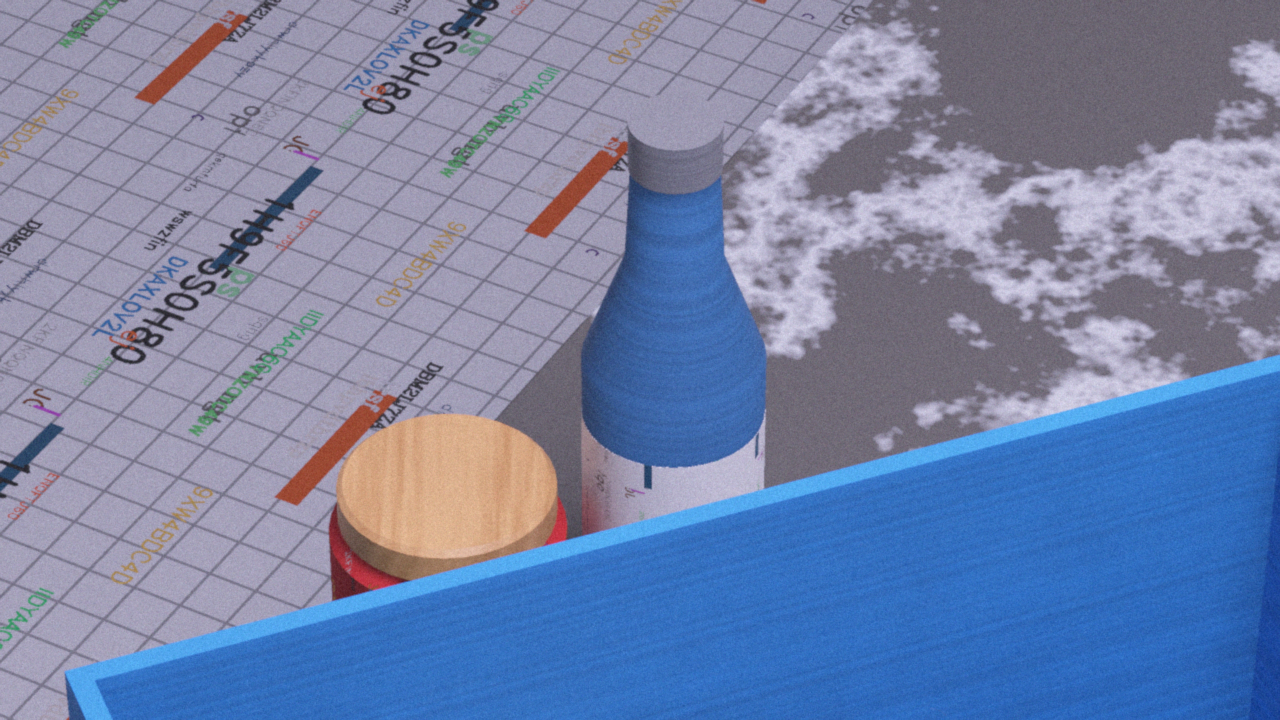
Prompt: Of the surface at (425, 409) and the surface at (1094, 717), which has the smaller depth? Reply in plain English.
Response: The closer one is the surface at (1094, 717).

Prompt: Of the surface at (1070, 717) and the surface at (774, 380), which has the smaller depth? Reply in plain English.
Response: The closer one is the surface at (1070, 717).

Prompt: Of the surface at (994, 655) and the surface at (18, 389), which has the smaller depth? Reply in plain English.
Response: The closer one is the surface at (994, 655).

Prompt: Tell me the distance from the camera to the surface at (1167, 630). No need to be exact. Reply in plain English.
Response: The surface at (1167, 630) sits about 1.5 meters away.

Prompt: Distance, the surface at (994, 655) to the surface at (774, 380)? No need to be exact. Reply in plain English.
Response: Approximately 0.3 meters.

